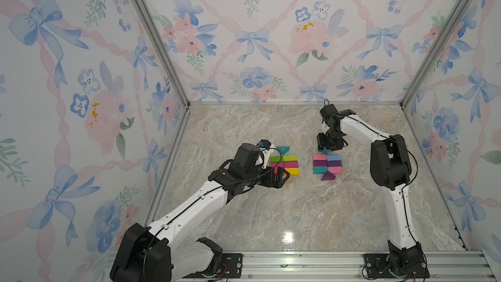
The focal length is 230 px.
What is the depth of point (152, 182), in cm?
95.9
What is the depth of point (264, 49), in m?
1.03
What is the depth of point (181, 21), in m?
0.92
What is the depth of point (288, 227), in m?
0.84
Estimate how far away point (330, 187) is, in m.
0.94
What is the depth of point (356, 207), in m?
0.89
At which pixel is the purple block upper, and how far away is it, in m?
(317, 163), 0.998 m
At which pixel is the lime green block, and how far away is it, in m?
(287, 158), 1.011 m
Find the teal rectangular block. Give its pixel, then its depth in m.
(316, 170), 0.987 m
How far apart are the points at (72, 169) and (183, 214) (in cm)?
34.9
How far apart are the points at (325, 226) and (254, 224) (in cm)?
26.2
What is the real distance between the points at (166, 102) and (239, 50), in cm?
42.9
